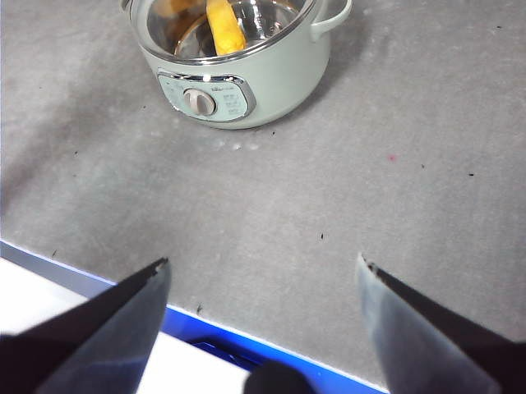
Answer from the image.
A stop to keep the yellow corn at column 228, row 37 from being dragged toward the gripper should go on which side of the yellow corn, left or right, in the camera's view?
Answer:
right
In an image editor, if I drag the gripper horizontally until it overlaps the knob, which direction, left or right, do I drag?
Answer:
left
